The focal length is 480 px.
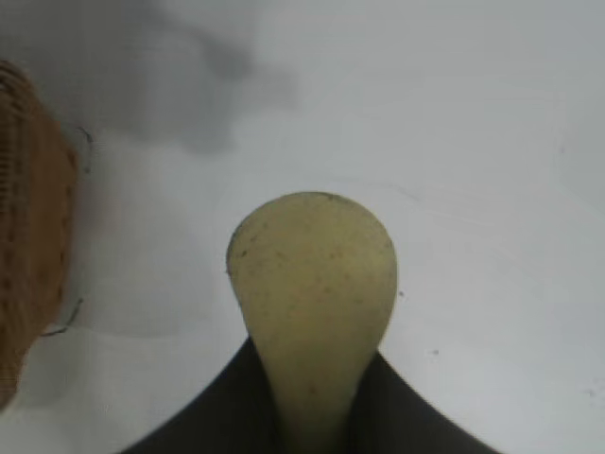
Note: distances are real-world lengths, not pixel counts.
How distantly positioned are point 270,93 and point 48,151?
5.28 inches

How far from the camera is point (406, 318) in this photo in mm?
310

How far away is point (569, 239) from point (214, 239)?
0.736 feet

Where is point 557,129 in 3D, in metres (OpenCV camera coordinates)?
(0.157, -0.055, 0.305)

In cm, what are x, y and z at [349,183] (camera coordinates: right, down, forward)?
(2.8, -2.1, 31.0)

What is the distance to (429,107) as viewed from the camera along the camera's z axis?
1.011 ft

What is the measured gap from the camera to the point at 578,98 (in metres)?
0.305

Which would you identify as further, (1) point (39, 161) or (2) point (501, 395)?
(2) point (501, 395)

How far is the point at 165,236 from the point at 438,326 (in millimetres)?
184

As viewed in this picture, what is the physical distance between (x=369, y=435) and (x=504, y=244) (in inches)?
10.47

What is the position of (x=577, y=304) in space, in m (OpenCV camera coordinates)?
(0.169, 0.055, 0.305)

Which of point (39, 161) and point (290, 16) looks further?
point (290, 16)

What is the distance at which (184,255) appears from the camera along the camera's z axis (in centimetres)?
31.6

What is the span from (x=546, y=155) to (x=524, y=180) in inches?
0.81

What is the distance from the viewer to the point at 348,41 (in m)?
0.310

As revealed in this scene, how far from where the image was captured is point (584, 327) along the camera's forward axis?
305mm

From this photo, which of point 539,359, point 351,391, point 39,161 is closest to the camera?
point 351,391

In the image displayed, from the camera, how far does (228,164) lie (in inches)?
12.36

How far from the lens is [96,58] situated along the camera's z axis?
319 mm

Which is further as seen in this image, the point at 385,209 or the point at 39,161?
the point at 385,209

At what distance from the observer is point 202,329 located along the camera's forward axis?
31.5 cm

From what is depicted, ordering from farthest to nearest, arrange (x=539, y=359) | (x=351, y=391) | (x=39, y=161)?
(x=539, y=359)
(x=39, y=161)
(x=351, y=391)

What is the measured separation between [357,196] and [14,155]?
0.189 meters
